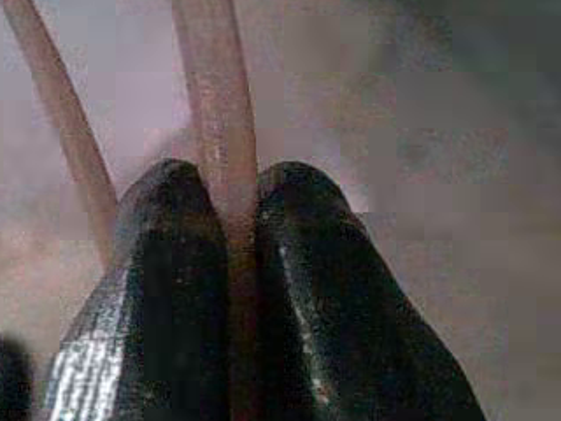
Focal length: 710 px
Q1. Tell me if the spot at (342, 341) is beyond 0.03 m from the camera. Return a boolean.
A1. True

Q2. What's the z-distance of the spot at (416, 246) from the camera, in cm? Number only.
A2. 67.6

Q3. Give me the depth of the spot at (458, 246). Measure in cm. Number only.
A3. 67.4

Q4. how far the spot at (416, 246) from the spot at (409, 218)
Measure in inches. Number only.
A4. 1.0

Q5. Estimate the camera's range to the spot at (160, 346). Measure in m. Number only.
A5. 0.062

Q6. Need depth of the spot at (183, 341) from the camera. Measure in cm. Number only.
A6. 6.3

